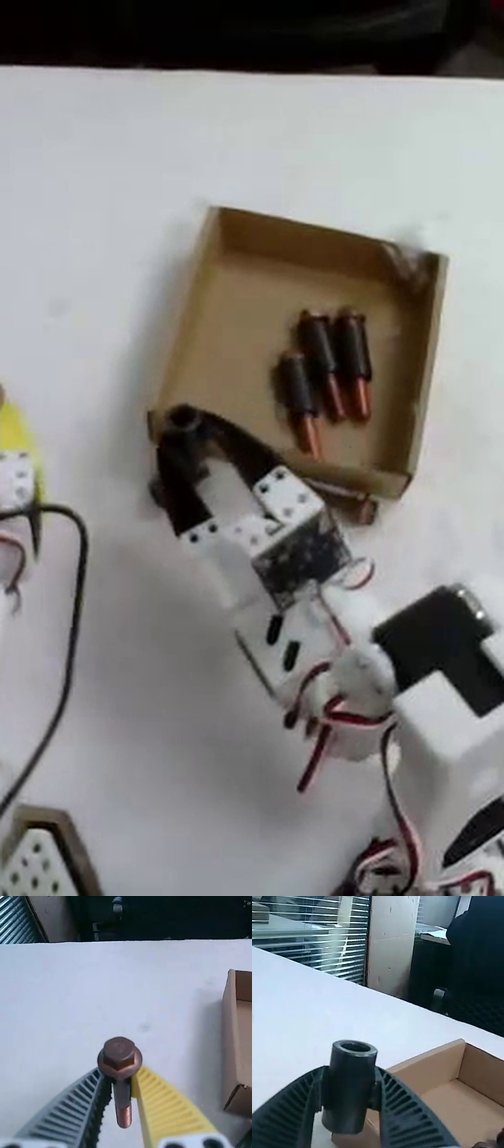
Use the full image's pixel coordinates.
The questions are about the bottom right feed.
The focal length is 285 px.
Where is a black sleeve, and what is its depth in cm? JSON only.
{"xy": [351, 1059], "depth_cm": 11.5}
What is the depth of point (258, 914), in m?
1.05
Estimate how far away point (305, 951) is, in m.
1.08
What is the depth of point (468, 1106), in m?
0.25
